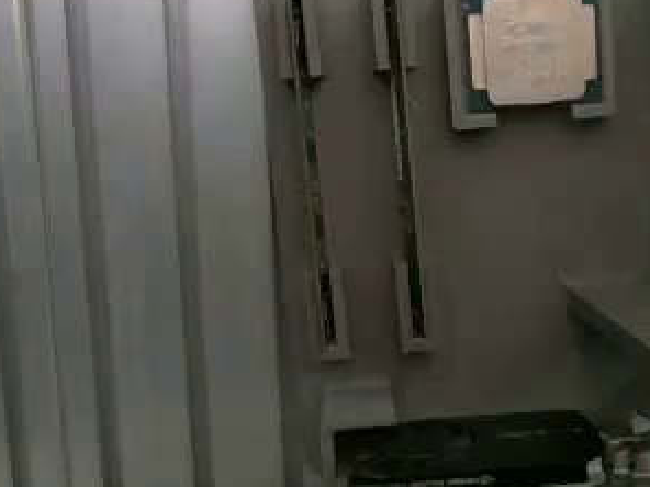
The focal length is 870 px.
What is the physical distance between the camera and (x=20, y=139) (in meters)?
0.36

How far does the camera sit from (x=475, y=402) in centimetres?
36.5

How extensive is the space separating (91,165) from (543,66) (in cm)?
19.0

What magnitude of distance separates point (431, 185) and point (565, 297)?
74mm

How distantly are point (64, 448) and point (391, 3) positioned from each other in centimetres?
23.3

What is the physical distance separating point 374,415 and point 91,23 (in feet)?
0.65

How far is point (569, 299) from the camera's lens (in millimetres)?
360

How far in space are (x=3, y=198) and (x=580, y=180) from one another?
0.24 meters

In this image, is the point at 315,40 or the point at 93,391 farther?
the point at 93,391

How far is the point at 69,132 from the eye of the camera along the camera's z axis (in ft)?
1.20

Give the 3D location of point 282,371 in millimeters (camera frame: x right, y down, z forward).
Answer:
(-18, 55, 370)

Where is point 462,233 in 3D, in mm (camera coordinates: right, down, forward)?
(57, -4, 358)

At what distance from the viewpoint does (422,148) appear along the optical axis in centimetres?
35.5

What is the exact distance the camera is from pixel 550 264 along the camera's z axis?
0.36 m

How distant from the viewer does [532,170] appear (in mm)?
354

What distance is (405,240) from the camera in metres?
0.35

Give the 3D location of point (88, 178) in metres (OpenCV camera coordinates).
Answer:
(-0.099, -0.027, 0.366)

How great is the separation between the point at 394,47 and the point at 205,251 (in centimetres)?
11.5

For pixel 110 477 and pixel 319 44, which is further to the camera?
pixel 110 477

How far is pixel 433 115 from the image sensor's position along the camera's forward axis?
353mm
